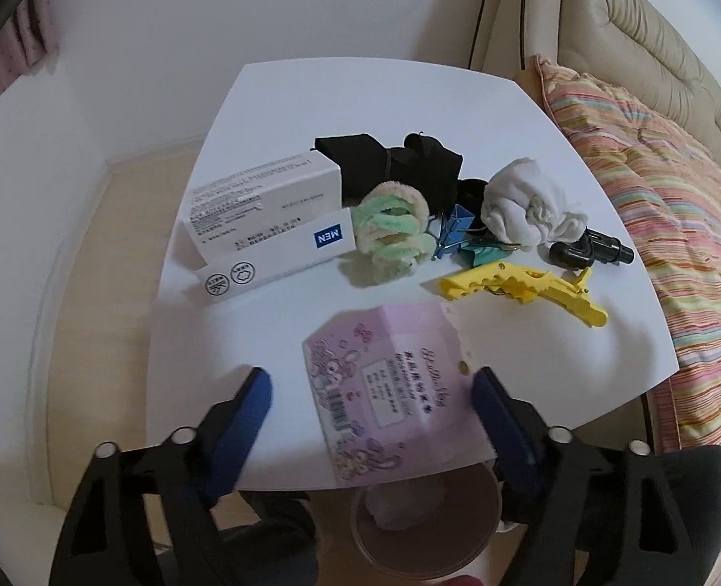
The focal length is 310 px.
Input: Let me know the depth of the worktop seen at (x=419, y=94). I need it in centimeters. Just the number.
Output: 23.9
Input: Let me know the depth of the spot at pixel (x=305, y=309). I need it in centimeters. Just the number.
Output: 13.7
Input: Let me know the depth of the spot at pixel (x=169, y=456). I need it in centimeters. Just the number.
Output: 6.2
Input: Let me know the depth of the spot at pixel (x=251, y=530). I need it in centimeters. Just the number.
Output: 25.4
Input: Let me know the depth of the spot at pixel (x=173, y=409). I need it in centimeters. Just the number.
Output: 11.0
